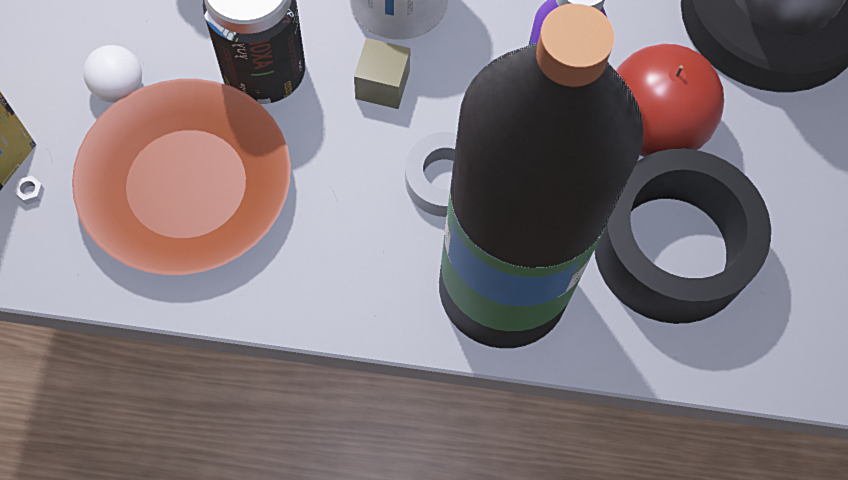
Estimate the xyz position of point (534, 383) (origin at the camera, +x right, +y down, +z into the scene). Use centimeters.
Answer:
(7.2, 9.4, 70.5)

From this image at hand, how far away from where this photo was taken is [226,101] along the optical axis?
75.6 cm

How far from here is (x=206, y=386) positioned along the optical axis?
132.1 centimetres

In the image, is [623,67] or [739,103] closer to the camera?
[623,67]

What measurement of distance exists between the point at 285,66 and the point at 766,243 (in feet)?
1.11

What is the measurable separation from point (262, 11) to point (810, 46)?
0.39 metres

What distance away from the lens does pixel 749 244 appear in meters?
0.69

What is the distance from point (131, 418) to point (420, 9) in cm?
74.9

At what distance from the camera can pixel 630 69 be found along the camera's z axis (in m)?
0.72

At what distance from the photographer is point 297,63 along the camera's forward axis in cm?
74.9

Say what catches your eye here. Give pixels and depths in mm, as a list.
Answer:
- bottle (535, 179): 486 mm
- cube (382, 73): 749 mm

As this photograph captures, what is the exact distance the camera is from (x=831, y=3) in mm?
736

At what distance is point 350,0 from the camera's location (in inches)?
31.16

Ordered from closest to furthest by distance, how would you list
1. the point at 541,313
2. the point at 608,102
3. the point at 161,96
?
the point at 608,102 → the point at 541,313 → the point at 161,96

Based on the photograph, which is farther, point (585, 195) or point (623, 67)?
point (623, 67)

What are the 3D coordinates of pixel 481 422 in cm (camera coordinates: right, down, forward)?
(7.0, 22.2, 131.4)

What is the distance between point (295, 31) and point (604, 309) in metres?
0.28

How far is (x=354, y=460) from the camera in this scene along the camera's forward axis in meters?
1.29
